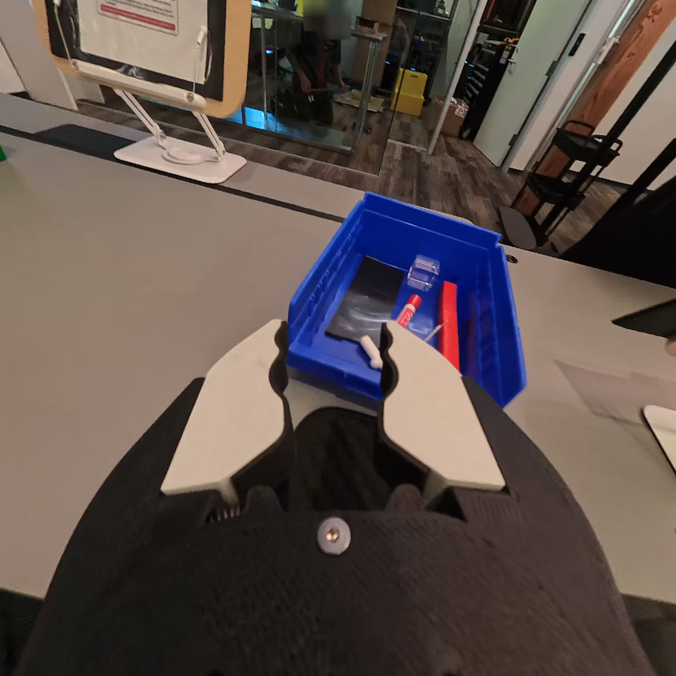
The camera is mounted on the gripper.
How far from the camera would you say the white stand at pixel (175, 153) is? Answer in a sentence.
The z-distance from the camera to the white stand at pixel (175, 153) is 60.1 centimeters.

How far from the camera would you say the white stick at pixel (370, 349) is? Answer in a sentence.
The z-distance from the camera to the white stick at pixel (370, 349) is 34.5 centimeters.

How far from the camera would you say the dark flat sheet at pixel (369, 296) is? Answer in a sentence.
The z-distance from the camera to the dark flat sheet at pixel (369, 296) is 42.5 centimeters.

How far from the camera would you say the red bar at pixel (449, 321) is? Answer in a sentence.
The z-distance from the camera to the red bar at pixel (449, 321) is 39.4 centimeters.

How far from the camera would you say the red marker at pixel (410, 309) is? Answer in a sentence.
The z-distance from the camera to the red marker at pixel (410, 309) is 39.9 centimeters.

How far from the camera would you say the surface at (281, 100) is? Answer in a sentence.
The z-distance from the camera to the surface at (281, 100) is 335.8 centimeters.

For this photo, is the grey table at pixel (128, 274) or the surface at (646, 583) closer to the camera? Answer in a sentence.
Comparing the grey table at pixel (128, 274) with the surface at (646, 583), the nearer to the camera is the surface at (646, 583).

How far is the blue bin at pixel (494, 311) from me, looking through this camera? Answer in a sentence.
The picture puts the blue bin at pixel (494, 311) at a depth of 33.5 centimeters.

